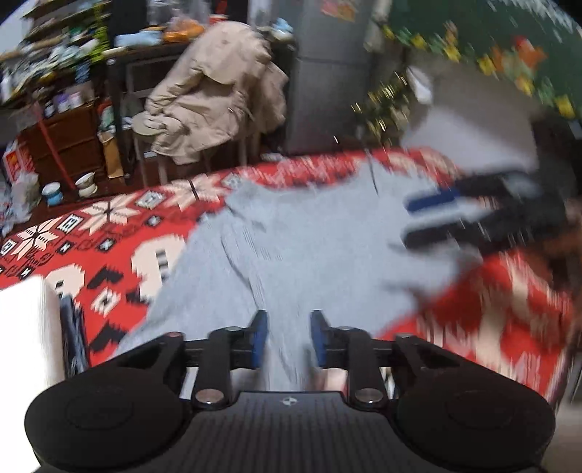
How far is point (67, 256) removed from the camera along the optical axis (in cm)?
24.7

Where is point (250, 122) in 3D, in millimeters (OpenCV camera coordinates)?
(-151, -498, 939)

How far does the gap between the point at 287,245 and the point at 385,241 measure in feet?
0.399

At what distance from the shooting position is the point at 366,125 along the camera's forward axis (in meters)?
1.389

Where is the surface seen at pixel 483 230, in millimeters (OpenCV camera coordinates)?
(143, -17, 162)

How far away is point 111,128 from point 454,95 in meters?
1.804

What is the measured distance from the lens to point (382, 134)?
1.372m

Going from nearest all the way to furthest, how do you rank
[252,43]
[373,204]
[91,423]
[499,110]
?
[91,423], [373,204], [252,43], [499,110]

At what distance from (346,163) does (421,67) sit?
1123 millimetres

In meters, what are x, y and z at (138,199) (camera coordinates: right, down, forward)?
(-0.217, -0.079, 0.341)

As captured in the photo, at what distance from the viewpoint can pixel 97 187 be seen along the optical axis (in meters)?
1.225

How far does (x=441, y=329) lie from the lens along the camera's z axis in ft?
0.772

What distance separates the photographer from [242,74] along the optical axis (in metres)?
0.690

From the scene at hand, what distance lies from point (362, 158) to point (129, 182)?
1298 mm

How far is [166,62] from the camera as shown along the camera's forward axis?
1161mm

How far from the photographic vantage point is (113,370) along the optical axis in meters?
0.059

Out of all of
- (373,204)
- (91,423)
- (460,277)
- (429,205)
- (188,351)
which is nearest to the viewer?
(91,423)

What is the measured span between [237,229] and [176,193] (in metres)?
0.132

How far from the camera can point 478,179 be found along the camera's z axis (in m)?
0.213

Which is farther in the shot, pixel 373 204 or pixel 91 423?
pixel 373 204

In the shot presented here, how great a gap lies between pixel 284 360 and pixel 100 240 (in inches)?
10.24

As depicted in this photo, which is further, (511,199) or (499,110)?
(499,110)

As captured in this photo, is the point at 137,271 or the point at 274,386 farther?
the point at 137,271
